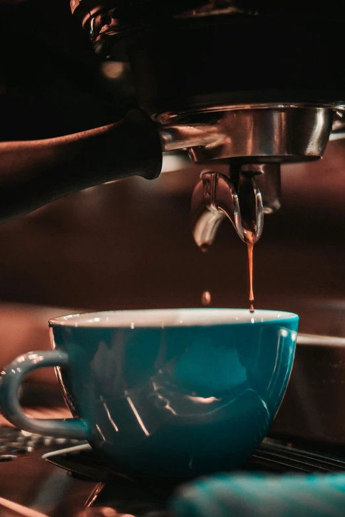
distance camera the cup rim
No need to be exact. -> 44 cm
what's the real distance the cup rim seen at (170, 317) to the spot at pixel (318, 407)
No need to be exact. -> 7 cm
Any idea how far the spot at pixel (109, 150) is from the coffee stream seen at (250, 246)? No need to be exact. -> 7 cm
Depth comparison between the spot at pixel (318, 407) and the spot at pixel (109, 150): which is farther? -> the spot at pixel (318, 407)
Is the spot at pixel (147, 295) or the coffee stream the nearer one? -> the coffee stream
